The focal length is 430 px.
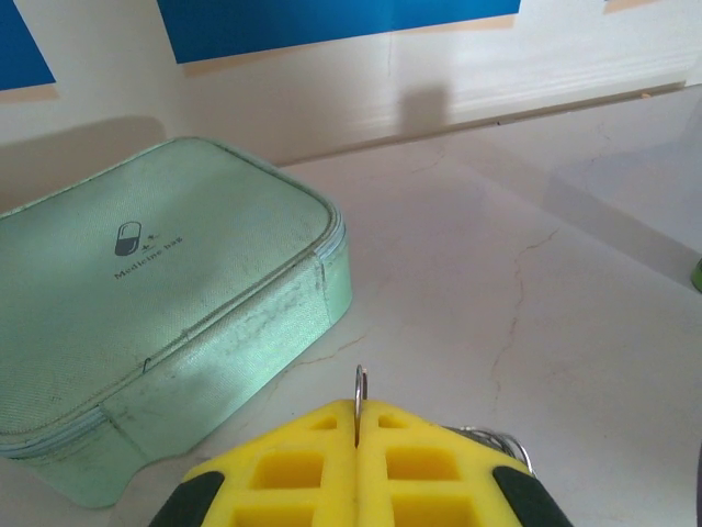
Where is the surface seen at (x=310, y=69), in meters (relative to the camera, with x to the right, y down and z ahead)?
(-0.048, -0.230, 0.511)

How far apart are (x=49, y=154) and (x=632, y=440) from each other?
0.621 meters

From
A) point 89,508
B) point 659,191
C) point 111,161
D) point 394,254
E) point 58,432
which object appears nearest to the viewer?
point 58,432

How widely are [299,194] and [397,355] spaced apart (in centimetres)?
14.6

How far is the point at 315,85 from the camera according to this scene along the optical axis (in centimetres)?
52.4

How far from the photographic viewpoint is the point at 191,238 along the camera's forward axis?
12.34 inches

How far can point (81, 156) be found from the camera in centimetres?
50.3

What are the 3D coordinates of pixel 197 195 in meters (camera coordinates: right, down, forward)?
(-0.125, -0.054, 0.349)

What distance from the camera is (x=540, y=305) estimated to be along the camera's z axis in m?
0.362

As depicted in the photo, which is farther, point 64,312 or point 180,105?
point 180,105

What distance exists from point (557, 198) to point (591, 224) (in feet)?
0.164

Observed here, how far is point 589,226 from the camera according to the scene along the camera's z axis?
429 millimetres

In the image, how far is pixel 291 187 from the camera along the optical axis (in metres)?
0.347

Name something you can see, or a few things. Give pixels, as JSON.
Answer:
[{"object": "keyring", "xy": [359, 384]}]

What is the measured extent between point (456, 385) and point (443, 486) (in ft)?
0.870

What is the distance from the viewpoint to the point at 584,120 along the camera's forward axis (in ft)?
1.934

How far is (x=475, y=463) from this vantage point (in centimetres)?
6.6

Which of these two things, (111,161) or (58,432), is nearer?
(58,432)
